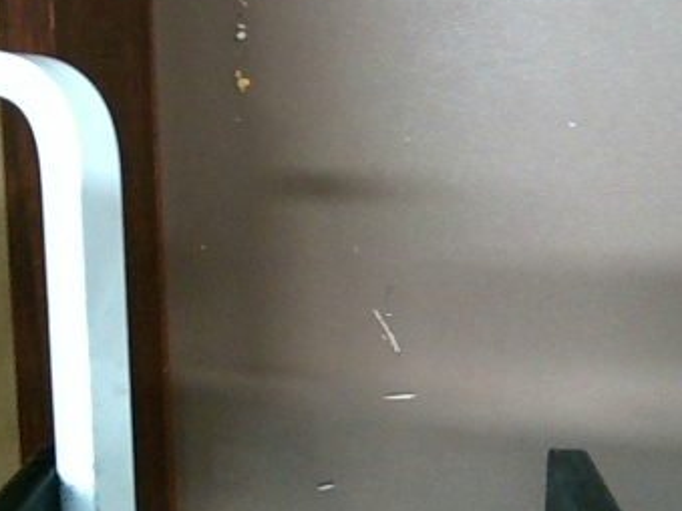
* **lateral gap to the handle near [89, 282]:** left 3.6cm
